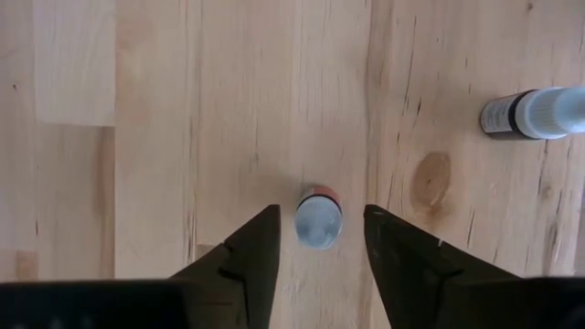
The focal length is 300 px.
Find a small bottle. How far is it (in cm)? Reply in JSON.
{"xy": [541, 113], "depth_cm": 9.7}
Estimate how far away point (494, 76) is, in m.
0.130
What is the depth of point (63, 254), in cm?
15.6
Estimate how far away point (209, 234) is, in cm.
14.7
